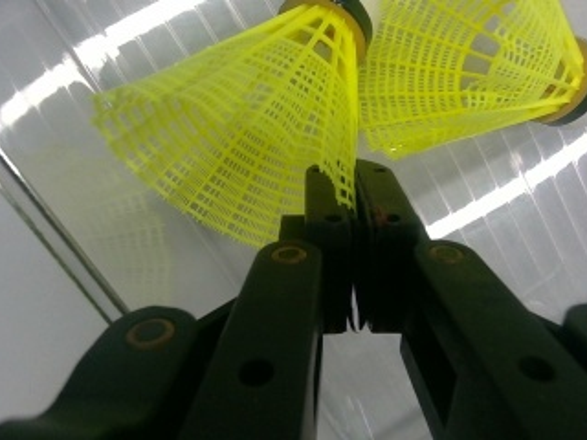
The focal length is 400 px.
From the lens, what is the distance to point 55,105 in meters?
0.13

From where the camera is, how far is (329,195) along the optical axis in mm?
95

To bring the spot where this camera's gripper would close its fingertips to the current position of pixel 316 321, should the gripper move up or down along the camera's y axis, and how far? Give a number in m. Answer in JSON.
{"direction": "down", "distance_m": 0.020}

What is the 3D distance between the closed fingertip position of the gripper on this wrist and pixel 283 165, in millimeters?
19

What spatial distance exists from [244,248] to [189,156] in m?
0.04

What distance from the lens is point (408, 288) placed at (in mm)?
81

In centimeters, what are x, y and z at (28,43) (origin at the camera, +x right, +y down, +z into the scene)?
(-8.1, -5.4, 12.8)

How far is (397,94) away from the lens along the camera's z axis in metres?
0.12

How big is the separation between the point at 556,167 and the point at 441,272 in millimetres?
112

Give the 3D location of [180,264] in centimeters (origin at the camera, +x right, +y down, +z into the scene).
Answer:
(-3.9, 1.6, 14.2)

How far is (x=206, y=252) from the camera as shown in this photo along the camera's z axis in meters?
0.14

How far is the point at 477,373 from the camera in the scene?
52 millimetres

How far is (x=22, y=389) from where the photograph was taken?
14.4cm

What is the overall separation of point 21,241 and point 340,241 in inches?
4.42

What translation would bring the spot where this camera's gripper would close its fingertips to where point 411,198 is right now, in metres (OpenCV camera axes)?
(0.030, -0.003, 0.037)

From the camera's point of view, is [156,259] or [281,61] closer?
[281,61]

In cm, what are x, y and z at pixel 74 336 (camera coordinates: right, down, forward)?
(-7.5, 4.0, 14.3)

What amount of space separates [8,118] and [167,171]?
0.06 m

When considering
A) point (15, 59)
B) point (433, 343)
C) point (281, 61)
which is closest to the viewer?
point (433, 343)

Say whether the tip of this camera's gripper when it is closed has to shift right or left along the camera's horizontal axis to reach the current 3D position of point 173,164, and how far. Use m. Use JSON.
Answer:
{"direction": "left", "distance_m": 0.045}

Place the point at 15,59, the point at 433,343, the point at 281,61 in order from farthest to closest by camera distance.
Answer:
1. the point at 15,59
2. the point at 281,61
3. the point at 433,343

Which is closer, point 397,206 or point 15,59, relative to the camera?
point 397,206

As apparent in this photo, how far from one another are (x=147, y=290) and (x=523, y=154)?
14.7cm

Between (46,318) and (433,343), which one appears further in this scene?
(46,318)

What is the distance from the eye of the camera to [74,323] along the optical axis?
0.14m

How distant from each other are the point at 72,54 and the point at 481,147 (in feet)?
0.47

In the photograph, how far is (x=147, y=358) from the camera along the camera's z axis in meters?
0.06
